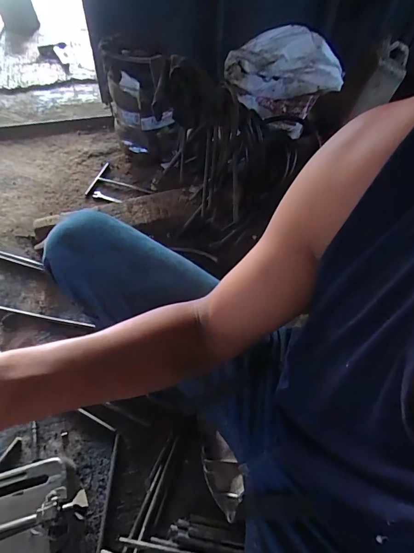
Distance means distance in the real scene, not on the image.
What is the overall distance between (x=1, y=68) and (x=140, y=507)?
1.999 meters

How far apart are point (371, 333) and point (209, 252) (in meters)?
0.815

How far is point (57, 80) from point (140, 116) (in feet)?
2.664

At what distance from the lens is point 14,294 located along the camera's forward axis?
91.0 centimetres

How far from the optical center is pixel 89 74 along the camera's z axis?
164.8 centimetres

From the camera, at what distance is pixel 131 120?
109.5 cm

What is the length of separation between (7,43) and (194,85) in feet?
5.709

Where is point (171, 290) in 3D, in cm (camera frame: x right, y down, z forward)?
(-4.8, 1.8, 46.4)

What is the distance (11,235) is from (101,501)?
0.762 meters

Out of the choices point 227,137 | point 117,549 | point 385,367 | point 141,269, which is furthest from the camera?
point 227,137

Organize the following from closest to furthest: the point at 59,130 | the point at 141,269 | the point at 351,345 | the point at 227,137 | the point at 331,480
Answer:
the point at 351,345
the point at 331,480
the point at 141,269
the point at 227,137
the point at 59,130

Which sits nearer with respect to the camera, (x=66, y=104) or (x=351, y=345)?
(x=351, y=345)

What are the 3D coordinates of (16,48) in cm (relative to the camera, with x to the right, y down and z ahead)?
(-100.6, -120.1, 182.0)

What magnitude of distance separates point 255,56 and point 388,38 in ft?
1.540

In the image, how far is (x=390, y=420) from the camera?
23.5 centimetres

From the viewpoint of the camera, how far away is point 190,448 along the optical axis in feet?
2.339

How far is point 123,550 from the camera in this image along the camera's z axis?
2.035ft

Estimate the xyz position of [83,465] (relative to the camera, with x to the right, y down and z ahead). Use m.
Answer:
(-0.253, 0.384, 0.702)

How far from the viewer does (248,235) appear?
101.5 centimetres

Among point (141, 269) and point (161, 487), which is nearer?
point (141, 269)

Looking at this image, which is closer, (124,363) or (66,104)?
(124,363)

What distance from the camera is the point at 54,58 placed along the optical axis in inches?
68.93

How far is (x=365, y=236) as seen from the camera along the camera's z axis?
23.5 centimetres
